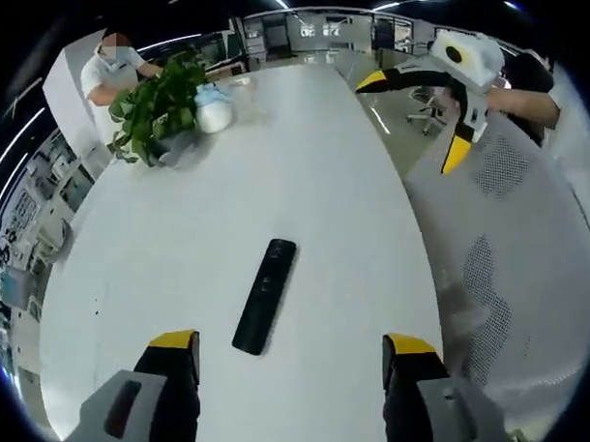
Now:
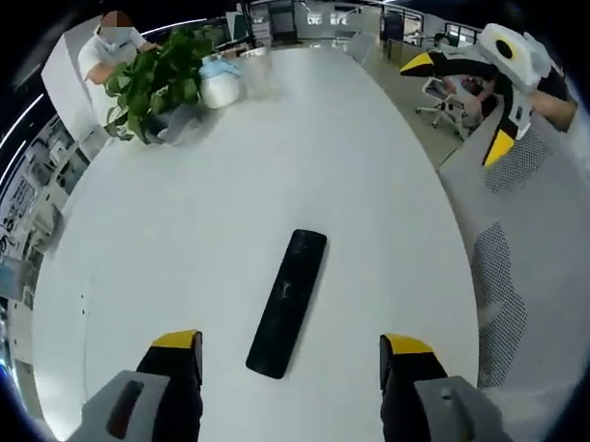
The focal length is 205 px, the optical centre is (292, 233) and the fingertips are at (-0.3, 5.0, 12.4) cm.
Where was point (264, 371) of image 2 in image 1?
[246, 350]
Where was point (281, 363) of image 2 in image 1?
[260, 343]
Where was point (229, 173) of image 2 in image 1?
[222, 194]
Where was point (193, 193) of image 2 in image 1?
[192, 212]
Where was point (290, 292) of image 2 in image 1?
[268, 287]
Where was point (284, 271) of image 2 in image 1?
[263, 270]
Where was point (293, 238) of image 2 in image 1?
[270, 245]
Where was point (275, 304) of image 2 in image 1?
[255, 296]
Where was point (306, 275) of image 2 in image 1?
[279, 273]
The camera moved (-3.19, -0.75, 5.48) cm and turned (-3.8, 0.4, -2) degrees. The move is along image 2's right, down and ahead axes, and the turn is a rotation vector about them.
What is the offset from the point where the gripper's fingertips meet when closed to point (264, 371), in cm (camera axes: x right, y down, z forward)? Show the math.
In image 1: (246, 350)
Lens distortion: too large to triangulate
Depth by eye ≈ 15.0 cm
Right of the camera ≈ -2.5 cm
Down from the camera ≈ 12.2 cm
Offset = (right, down, depth) − fingertips = (-2.5, 12.2, 15.0) − (-0.3, 5.0, 12.4) = (-2.2, 7.2, 2.6) cm
Would closing now pinch that exact spot? no
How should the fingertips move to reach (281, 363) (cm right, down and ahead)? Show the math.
In image 1: (260, 343)
Lens distortion: too large to triangulate
Depth by eye ≈ 15.4 cm
Right of the camera ≈ -0.9 cm
Down from the camera ≈ 11.4 cm
Offset = (right, down, depth) − fingertips = (-0.9, 11.4, 15.4) − (-0.3, 5.0, 12.4) = (-0.6, 6.4, 3.0) cm
Would closing now pinch that exact spot? no
